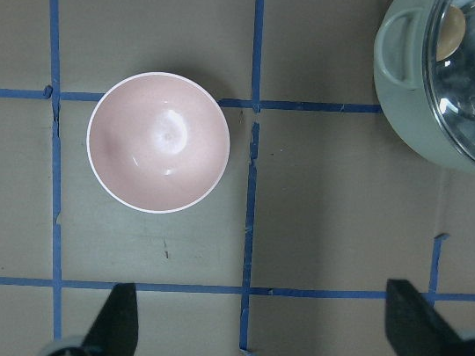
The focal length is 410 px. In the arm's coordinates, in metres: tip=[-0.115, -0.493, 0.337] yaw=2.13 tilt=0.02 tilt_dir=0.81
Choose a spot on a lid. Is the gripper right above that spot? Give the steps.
Lid: pixel (465, 39)
Going straight down, the gripper lands at: (235, 158)
Error right in the image ≈ 0.253 m
Error up in the image ≈ 0.133 m
Image right, in the arm's axes = (cos(yaw), sin(yaw)) = (cos(2.13), sin(2.13)) = (-0.531, 0.848)
Image up, in the arm's axes = (-sin(yaw), cos(yaw)) = (-0.848, -0.531)
Move = error right × image right + error up × image up = 0.253 × (-0.531, 0.848) + 0.133 × (-0.848, -0.531) = (-0.247, 0.144) m
Target = tip + move = (-0.115, -0.493) + (-0.247, 0.144) = (-0.362, -0.349) m
Distance to move = √((-0.247)² + 0.144²) = 0.286 m
Lined up (within 0.02 m)? 0.286 ≥ 0.02, so no
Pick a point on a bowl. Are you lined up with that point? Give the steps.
Bowl: pixel (158, 136)
Going straight down, the gripper lands at: (235, 158)
Error right in the image ≈ -0.093 m
Error up in the image ≈ 0.029 m
Image right, in the arm's axes = (cos(yaw), sin(yaw)) = (cos(2.13), sin(2.13)) = (-0.531, 0.848)
Image up, in the arm's axes = (-sin(yaw), cos(yaw)) = (-0.848, -0.531)
Move = error right × image right + error up × image up = -0.093 × (-0.531, 0.848) + 0.029 × (-0.848, -0.531) = (0.025, -0.094) m
Target = tip + move = (-0.115, -0.493) + (0.025, -0.094) = (-0.090, -0.587) m
Distance to move = √(0.025² + (-0.094)²) = 0.097 m
Lined up (within 0.02 m)? 0.097 ≥ 0.02, so no
